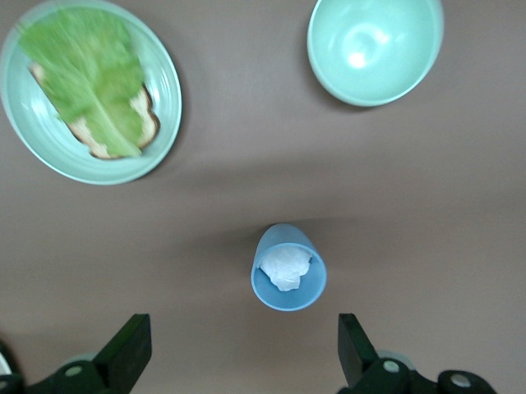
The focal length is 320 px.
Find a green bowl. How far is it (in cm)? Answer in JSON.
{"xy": [371, 48], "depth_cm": 36.5}
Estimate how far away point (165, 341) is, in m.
0.469
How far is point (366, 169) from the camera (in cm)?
41.1
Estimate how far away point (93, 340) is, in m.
0.466
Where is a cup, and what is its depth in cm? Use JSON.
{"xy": [283, 234], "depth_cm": 36.6}
